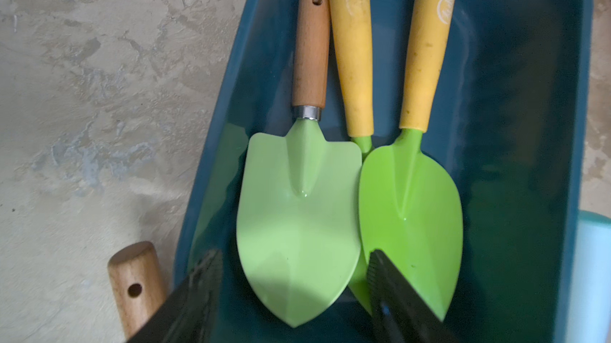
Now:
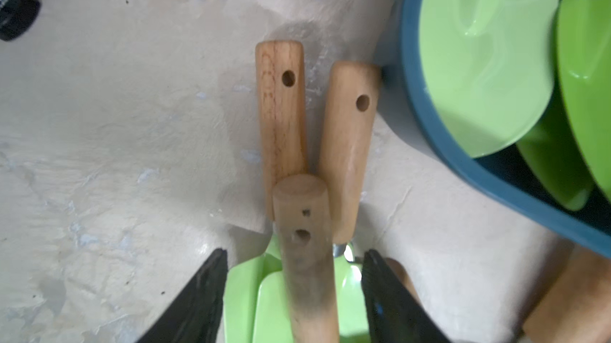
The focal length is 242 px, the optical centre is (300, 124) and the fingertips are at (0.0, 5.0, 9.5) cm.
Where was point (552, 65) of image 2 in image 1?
[360, 221]
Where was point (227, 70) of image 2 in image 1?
[109, 255]
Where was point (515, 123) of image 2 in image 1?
[333, 282]
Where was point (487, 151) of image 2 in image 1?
[314, 313]
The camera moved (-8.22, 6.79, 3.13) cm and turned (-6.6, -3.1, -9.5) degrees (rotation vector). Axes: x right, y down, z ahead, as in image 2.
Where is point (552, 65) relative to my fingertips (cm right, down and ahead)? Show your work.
In image 1: (360, 221)
Lens distortion: small
Corrected for the turn = (360, 221) rotated by (6.6, 3.1, 9.5) degrees = (357, 200)
Shift in x = 357 - 552 = -195 px
Pixels from centre = 357 - 300 = 57 px
Depth = (focal length * move right - pixels from centre * move ahead) / shift = (242 * (-8.22) - 57 * 3.13) / (-195) = (-1989.24 - 178.41) / (-195) = -2167.65 / (-195) = 11.1 cm
Right of the camera = (x - centre x) * depth / focal length = (552 - 300) * 11.1 / 242 = 11.6 cm
Down from the camera = (y - centre y) * depth / focal length = (65 - 124) * 11.1 / 242 = -2.7 cm
From the fingertips = (right, down, depth) - fingertips = (11.6, -2.7, 11.1) - (0.0, 5.0, 9.5) = (11.6, -7.7, 1.6) cm
Would the fingertips close on that exact spot? no
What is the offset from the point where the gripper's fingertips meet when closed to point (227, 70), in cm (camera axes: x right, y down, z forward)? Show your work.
In image 1: (109, 255)
Lens distortion: small, but non-square pixels can throw off triangulation
Estimated depth ≈ 13.6 cm
Right of the camera ≈ -4.0 cm
Down from the camera ≈ -2.9 cm
From the fingertips = (right, down, depth) - fingertips = (-4.0, -2.9, 13.6) - (0.0, 5.0, 9.5) = (-4.0, -7.9, 4.1) cm
Would the fingertips close on that exact spot? no
